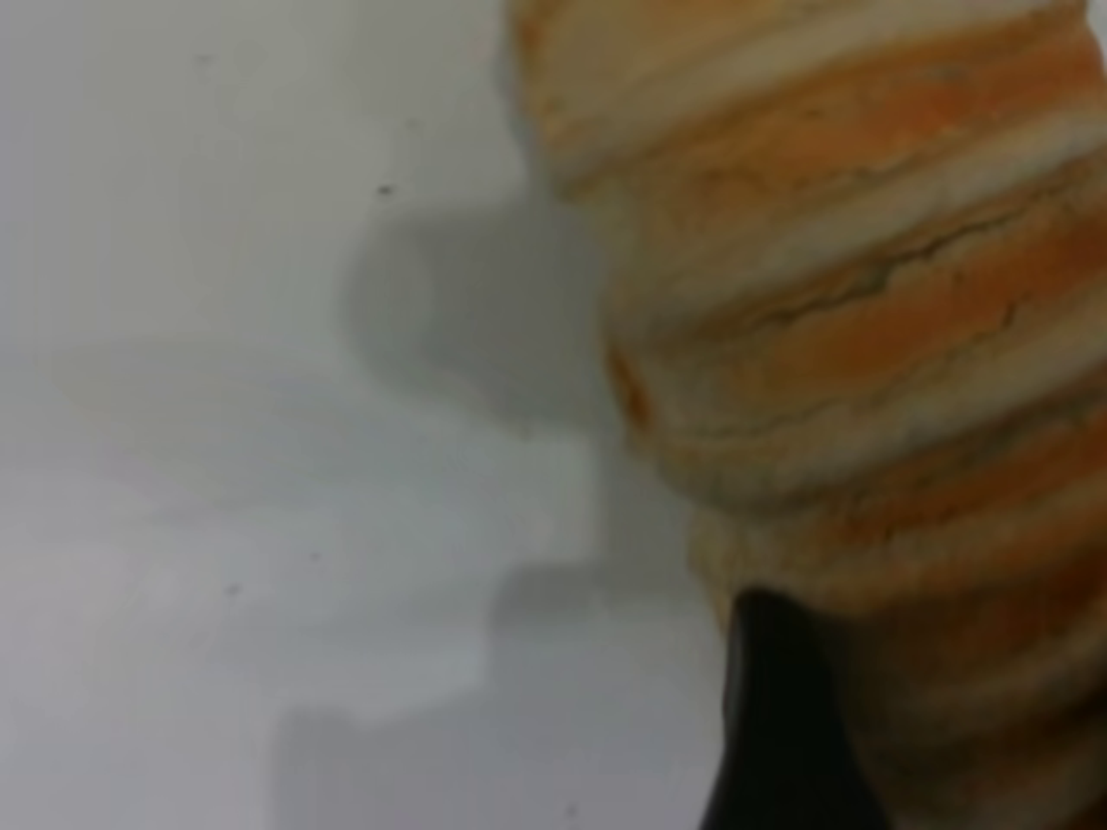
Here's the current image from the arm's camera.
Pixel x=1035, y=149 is 3.6 cm above the tabletop.
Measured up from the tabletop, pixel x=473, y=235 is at 0.0 cm.
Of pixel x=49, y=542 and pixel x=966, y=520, pixel x=966, y=520 is higher.
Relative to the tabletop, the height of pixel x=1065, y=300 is 3.8 cm.
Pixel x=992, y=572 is 4.0 cm above the tabletop.
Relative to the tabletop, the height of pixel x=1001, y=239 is 3.7 cm.
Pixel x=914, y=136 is 3.6 cm above the tabletop.
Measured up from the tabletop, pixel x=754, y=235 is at 3.6 cm.
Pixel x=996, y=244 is 3.8 cm above the tabletop.
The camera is 15.0 cm above the tabletop.
